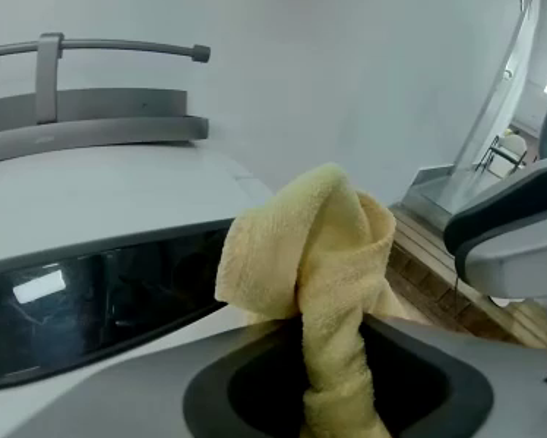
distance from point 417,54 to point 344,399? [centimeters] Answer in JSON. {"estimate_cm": 73.4}
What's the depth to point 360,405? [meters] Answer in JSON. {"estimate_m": 0.074}
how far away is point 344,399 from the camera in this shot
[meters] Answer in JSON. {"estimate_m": 0.074}
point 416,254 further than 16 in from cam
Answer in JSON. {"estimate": true}
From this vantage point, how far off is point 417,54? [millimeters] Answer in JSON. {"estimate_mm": 433}
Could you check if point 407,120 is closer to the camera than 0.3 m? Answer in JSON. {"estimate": false}
